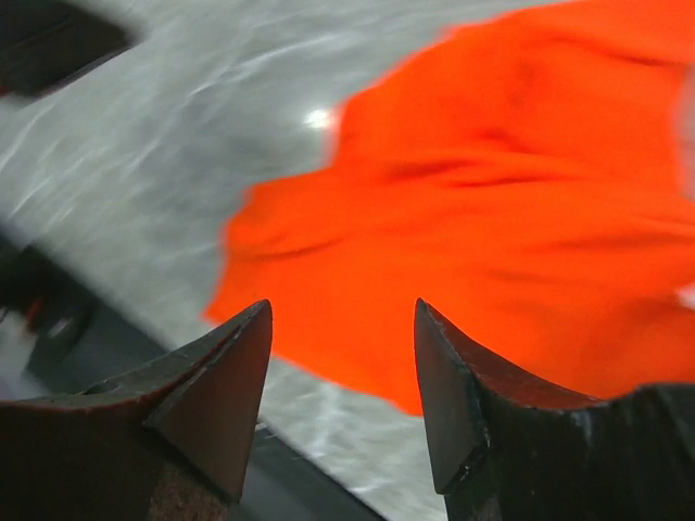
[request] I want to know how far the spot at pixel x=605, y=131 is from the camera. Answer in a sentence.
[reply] In this image, the depth of the spot at pixel x=605, y=131 is roughly 10.7 in.
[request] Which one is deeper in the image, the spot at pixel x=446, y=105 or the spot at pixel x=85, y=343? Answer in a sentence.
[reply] Out of the spot at pixel x=85, y=343 and the spot at pixel x=446, y=105, the one further from the camera is the spot at pixel x=85, y=343.
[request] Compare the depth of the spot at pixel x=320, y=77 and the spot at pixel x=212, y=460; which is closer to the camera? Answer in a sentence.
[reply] Comparing the spot at pixel x=320, y=77 with the spot at pixel x=212, y=460, the nearer to the camera is the spot at pixel x=212, y=460.
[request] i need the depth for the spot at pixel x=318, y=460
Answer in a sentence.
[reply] The spot at pixel x=318, y=460 has a depth from the camera of 13.3 in.
